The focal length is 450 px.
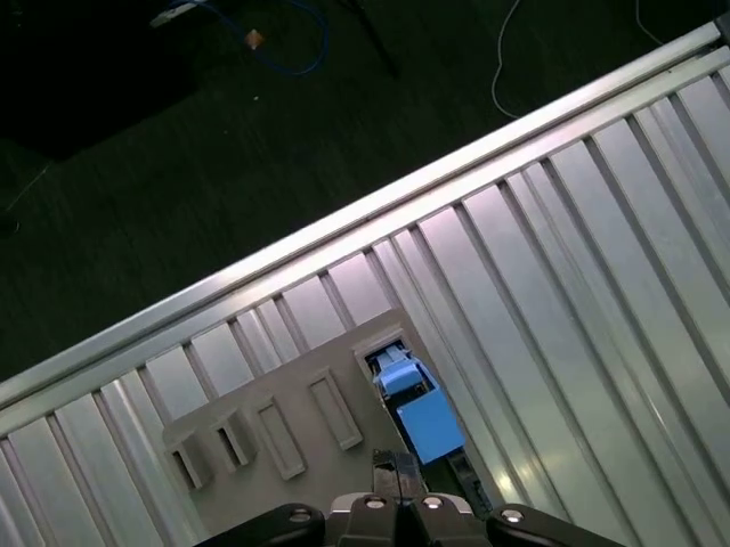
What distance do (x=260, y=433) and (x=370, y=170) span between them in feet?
3.131

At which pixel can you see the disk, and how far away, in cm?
(419, 416), 19.2 cm

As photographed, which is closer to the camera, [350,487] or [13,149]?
[350,487]

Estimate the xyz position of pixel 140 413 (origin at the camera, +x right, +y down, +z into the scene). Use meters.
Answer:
(-0.173, 0.103, 0.345)

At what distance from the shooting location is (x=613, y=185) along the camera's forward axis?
36.0cm

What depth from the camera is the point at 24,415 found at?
13.60 inches

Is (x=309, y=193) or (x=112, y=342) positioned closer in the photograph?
(x=112, y=342)

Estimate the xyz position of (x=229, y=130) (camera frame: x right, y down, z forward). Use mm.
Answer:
(-362, -396, 1196)

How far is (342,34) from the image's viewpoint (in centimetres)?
121.8

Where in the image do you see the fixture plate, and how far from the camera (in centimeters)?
(308,369), 34.1 centimeters

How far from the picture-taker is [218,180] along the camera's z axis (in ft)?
3.893

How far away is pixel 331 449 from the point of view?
0.336 metres

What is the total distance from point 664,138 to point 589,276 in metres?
0.129

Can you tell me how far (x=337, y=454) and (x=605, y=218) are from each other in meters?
0.279

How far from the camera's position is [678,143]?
0.360 m

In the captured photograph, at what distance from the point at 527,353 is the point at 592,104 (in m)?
0.210

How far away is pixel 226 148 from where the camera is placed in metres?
1.192

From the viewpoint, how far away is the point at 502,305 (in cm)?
35.2

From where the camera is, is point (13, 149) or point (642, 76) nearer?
point (642, 76)
